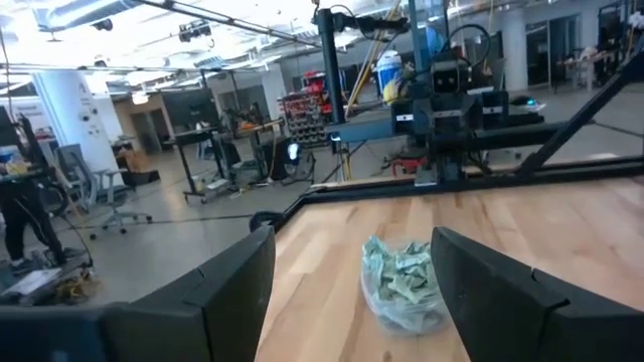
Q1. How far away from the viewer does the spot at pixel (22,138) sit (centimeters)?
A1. 256.6 centimeters

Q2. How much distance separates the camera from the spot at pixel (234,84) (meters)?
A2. 4.503 meters

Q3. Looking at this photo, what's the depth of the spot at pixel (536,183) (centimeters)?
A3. 59.0 centimeters

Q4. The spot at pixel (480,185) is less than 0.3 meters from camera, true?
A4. no

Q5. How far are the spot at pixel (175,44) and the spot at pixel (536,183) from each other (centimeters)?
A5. 511.9 centimeters

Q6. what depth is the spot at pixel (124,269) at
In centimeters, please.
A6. 265.0 centimeters

